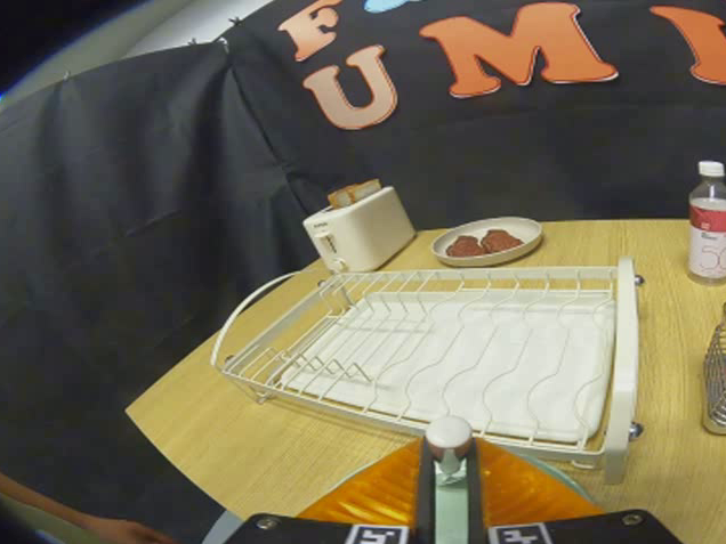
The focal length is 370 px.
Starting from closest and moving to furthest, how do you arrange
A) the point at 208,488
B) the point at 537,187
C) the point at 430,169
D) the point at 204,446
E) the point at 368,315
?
the point at 208,488, the point at 204,446, the point at 368,315, the point at 537,187, the point at 430,169

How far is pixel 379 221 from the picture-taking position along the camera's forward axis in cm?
69.7

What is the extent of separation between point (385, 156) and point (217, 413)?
691 mm

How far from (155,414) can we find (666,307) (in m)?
0.77

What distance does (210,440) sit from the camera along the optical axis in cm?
41.4

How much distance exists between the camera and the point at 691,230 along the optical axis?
307 millimetres

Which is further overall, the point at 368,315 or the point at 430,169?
the point at 430,169

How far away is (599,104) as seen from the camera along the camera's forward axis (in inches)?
19.25

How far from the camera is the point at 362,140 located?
0.85 meters

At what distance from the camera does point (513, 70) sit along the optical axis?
1.801ft

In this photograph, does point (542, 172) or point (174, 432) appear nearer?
point (174, 432)

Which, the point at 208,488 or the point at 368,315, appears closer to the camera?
the point at 208,488

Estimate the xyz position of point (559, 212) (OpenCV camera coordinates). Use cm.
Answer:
(37.4, -14.4, 64.9)

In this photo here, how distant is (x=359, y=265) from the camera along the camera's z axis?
69.1 centimetres

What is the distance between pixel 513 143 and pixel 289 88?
60.9 centimetres

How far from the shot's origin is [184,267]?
3.299 ft

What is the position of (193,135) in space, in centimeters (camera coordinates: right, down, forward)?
(-51.2, -46.5, 95.0)

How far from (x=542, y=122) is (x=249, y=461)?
29.48 inches

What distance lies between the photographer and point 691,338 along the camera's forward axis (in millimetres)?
260

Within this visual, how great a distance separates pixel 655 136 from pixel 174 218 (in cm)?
115.4

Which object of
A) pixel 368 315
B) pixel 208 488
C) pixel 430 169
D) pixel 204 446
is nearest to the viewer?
pixel 208 488

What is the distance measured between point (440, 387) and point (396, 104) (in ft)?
2.20

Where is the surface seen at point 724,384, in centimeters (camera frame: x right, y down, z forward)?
(23.7, 7.9, 15.0)
